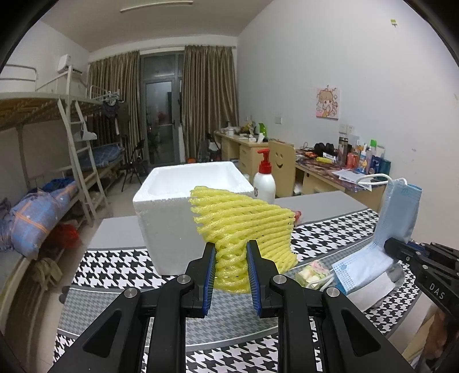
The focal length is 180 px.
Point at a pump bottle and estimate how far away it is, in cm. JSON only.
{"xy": [264, 181], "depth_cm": 36.7}
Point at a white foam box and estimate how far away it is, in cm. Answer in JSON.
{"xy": [172, 207], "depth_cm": 23.5}
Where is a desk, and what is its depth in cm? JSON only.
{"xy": [120, 232], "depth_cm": 40.5}
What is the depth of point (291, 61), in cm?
156.2
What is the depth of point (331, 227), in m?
0.44
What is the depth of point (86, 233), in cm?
145.8
